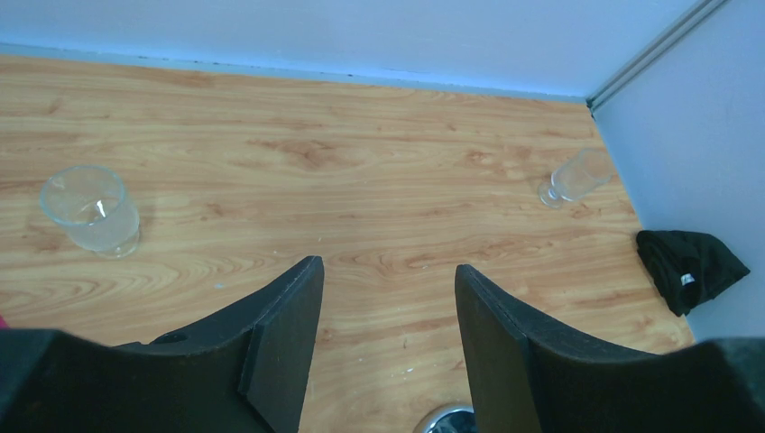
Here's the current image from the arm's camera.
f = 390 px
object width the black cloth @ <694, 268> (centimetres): 14.1
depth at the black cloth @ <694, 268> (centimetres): 70.8
